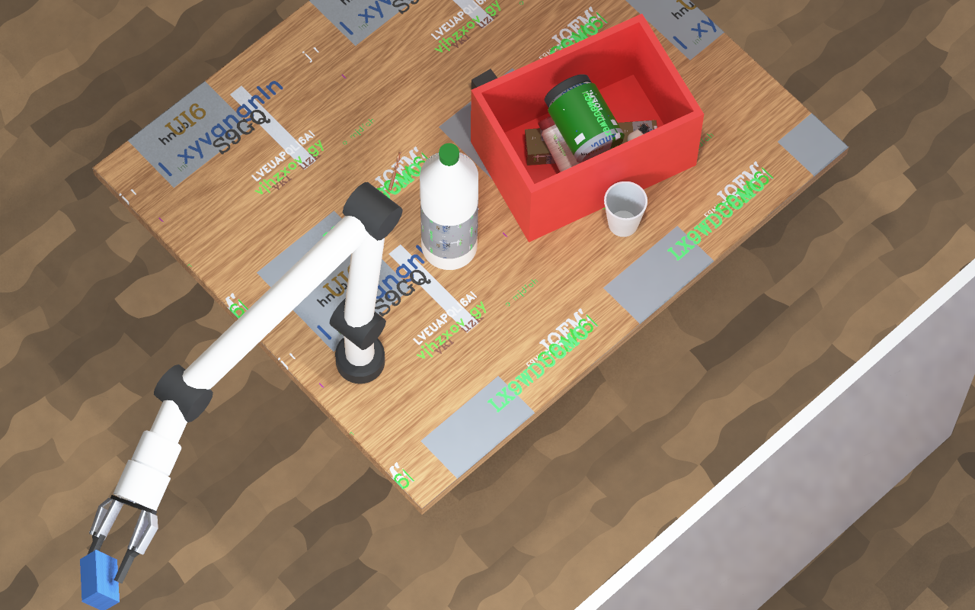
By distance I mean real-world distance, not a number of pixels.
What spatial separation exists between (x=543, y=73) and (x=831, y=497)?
844mm

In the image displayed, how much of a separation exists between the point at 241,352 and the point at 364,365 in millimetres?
353

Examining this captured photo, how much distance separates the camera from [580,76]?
4688 mm

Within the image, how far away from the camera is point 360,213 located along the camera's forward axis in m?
4.259

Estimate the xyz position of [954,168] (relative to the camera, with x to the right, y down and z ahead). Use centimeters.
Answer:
(84.7, -24.7, 551.5)

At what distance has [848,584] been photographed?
16.988 feet

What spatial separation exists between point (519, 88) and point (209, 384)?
748 mm

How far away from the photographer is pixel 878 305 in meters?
5.399

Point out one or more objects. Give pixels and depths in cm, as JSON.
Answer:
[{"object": "jar", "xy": [583, 117], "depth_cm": 465.9}, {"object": "block", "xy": [99, 580], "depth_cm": 428.4}]

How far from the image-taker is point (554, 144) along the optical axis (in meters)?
4.753

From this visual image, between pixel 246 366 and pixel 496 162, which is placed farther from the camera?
pixel 246 366

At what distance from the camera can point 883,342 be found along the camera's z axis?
446.4 centimetres

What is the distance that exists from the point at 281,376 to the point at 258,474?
0.618 ft

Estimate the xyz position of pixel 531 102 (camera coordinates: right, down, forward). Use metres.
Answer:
(0.069, -0.319, 4.796)

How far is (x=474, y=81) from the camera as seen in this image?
15.886ft

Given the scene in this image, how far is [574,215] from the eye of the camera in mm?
4761

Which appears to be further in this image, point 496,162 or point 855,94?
point 855,94

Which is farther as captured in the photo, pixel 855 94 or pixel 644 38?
pixel 855 94
